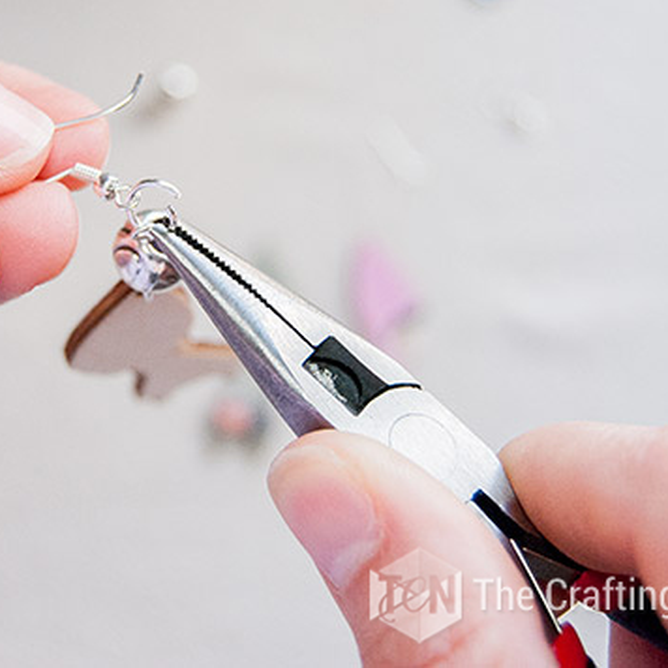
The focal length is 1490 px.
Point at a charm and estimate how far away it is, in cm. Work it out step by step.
Pixel: (147, 342)
Edges: (75, 327), (237, 361)
Size in pixels = √((237 − 75)² + (361 − 327)²) = 166 px
Physical size ≈ 2.1 cm
Distance from the camera = focal length × physical size ÷ size in pixels = 1490 × 2.1 ÷ 166 = 18.8 cm
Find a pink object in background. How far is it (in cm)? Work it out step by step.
Pixel: (379, 297)
Edges: (368, 241), (393, 353)
Size in pixels = √((393 − 368)² + (353 − 241)²) = 115 px
Physical size ≈ 1.7 cm
Distance from the camera = focal length × physical size ÷ size in pixels = 1490 × 1.7 ÷ 115 = 22.0 cm
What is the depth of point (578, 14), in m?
0.245
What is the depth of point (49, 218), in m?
0.168
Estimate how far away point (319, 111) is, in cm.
23.5
